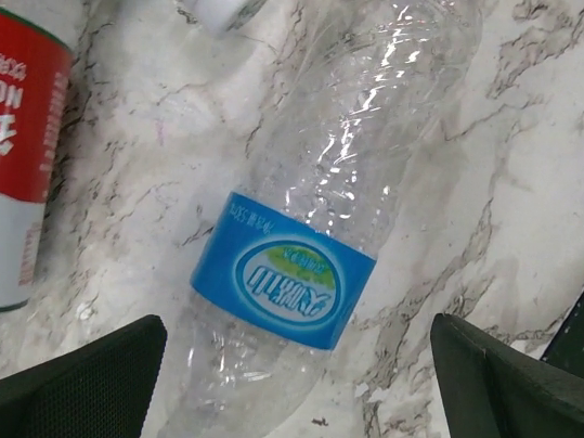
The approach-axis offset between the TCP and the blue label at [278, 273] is 19 millimeters.
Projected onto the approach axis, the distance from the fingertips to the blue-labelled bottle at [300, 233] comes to 29 millimeters.
